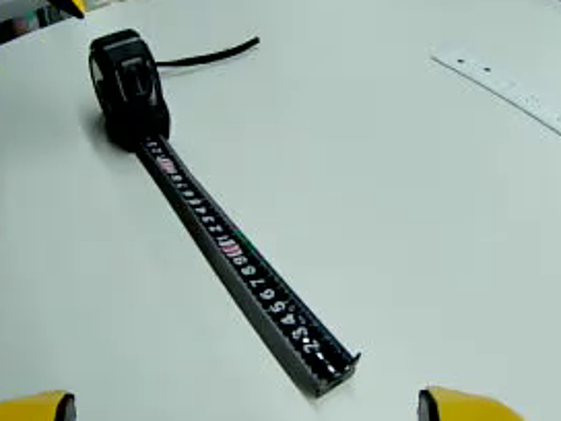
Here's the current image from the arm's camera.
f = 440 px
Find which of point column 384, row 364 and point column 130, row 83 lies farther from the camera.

Point column 130, row 83.

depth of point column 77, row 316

~23.1 centimeters.

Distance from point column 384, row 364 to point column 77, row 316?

~17.5 centimeters.

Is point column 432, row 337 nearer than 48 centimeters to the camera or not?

Yes.

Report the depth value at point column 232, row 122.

~37.0 centimeters.

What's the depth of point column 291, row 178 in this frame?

~31.8 centimeters.

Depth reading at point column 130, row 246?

~27.1 centimeters.

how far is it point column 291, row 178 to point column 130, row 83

~14.2 centimeters.

